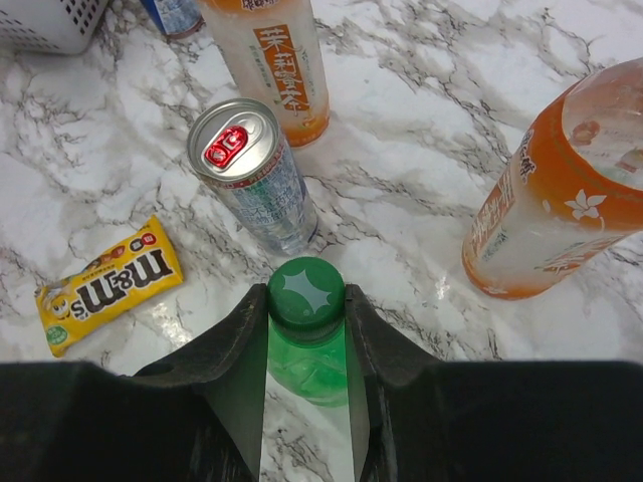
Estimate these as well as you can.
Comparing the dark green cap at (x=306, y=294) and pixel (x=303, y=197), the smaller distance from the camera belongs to the dark green cap at (x=306, y=294).
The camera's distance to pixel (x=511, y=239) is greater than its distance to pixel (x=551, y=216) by 3.8 cm.
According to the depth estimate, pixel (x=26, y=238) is 36.5 cm from the camera.
